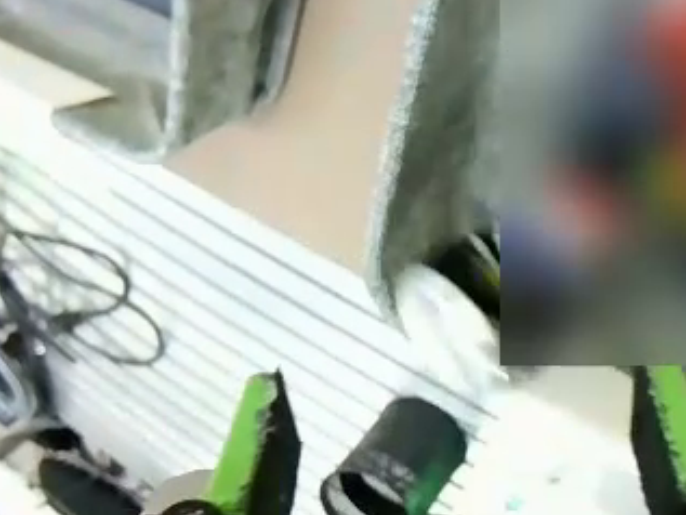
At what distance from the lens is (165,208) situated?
69.2 cm

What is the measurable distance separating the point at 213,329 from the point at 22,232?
9.89 inches

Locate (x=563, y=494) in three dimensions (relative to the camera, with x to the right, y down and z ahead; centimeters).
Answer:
(15.8, 17.6, 54.8)

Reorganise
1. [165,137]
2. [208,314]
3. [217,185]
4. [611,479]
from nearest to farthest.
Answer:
[165,137] → [217,185] → [611,479] → [208,314]

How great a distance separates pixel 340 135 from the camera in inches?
14.98

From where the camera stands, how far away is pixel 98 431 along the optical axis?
92.6 centimetres

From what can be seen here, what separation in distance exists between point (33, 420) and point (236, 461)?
93.5 cm

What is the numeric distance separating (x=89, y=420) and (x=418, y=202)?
0.739 m

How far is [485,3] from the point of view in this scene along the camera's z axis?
10.51 inches

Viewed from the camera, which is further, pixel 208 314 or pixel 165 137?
pixel 208 314

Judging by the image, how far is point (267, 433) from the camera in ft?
0.426

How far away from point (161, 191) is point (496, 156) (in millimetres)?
428

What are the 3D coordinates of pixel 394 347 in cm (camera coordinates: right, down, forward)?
(4.0, 7.1, 62.3)

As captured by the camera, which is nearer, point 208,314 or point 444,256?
point 444,256

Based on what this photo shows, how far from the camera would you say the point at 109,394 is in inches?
34.32

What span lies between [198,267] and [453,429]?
0.267 meters

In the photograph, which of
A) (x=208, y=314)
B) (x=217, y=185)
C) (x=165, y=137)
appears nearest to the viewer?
(x=165, y=137)

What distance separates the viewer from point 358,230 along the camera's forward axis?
0.400m

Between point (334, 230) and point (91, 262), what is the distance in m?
0.449

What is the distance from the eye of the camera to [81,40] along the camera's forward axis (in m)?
0.426

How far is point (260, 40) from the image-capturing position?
0.351m

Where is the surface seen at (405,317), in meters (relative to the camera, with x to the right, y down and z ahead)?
(0.025, 0.024, 0.313)
